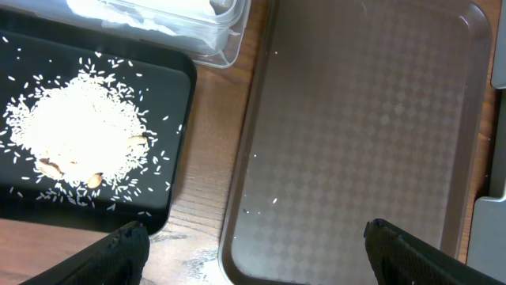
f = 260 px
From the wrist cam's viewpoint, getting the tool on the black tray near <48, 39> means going up.
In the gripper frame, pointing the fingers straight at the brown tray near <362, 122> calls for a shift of 13.6 centimetres right and 4.7 centimetres down.
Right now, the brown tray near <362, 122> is 27.2 centimetres from the gripper tips.
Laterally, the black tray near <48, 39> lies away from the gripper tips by 21.9 centimetres left.
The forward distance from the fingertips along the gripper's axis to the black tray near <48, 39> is 21.9 centimetres.
